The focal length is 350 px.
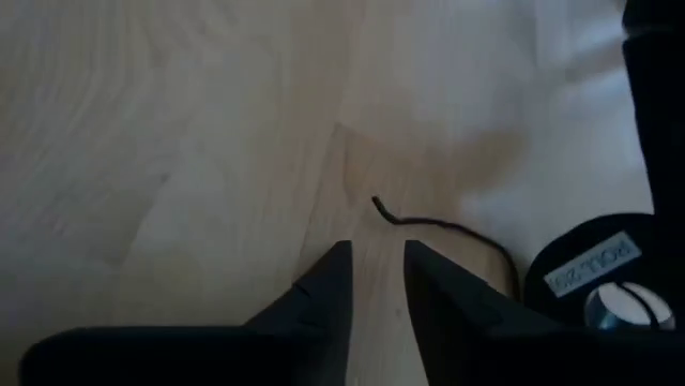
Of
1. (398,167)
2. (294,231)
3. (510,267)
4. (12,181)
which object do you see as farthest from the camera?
(510,267)

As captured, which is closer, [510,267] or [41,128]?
[41,128]

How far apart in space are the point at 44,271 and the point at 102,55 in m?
0.05

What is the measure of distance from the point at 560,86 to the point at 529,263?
0.12 m

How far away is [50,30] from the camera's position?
77 millimetres

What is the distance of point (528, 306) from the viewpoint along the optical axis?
13.7 centimetres

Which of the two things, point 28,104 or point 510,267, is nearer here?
point 28,104

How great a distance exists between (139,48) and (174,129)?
0.075ft

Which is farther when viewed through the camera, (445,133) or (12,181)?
(445,133)

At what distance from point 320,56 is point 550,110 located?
0.489ft

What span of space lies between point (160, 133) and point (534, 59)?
0.21m

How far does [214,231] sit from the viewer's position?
0.08m

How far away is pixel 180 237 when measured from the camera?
78mm

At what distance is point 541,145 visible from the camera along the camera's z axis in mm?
182

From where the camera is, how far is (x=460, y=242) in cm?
13.1

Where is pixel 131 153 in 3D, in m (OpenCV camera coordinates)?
(-0.048, -0.009, 0.077)

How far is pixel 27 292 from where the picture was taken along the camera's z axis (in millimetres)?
63

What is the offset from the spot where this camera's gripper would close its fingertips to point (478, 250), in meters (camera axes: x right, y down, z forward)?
(0.041, 0.003, 0.026)

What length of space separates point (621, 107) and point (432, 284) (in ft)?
0.90

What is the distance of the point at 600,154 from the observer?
219mm

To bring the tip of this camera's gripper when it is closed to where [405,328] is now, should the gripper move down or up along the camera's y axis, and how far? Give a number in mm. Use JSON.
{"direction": "down", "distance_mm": 23}

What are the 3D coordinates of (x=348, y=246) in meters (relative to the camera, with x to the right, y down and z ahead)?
(0.001, 0.014, 0.100)

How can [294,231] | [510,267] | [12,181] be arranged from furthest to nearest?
[510,267] → [294,231] → [12,181]

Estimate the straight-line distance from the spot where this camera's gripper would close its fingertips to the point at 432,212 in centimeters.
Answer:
3.0

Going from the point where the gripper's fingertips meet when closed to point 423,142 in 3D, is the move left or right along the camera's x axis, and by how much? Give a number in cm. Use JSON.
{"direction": "right", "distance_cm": 1.9}

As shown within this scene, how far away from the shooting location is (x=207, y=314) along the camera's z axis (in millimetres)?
78

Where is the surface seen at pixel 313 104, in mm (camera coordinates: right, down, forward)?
(-10, -28, 109)
